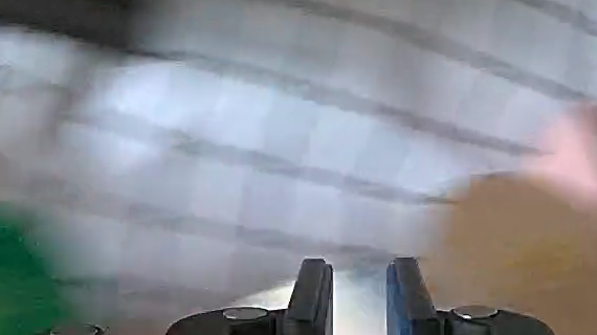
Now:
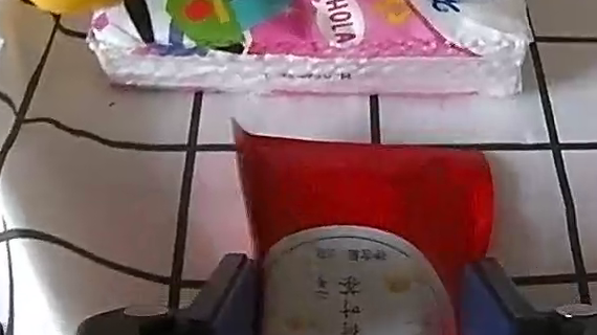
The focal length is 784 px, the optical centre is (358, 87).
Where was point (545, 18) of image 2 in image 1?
out of view
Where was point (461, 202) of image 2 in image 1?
out of view
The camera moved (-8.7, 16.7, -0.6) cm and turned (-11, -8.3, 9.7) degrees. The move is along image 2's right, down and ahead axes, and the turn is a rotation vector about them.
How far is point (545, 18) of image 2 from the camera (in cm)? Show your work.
In image 1: out of view, so can't triangulate
Depth by eye ≈ 23.6 cm
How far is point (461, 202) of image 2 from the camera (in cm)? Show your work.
In image 1: out of view, so can't triangulate
Depth by eye ≈ 17.7 cm
